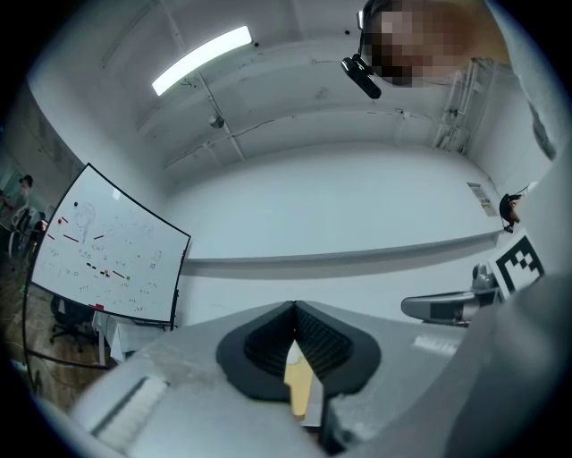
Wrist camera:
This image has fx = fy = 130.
The surface at column 187, row 233 lies at roughly 1361 millimeters from the camera.
The depth at the surface at column 373, row 292 is 849 millimeters.
Of the surface at column 266, row 153 and the surface at column 172, row 247, the more remote from the camera is the surface at column 266, row 153.
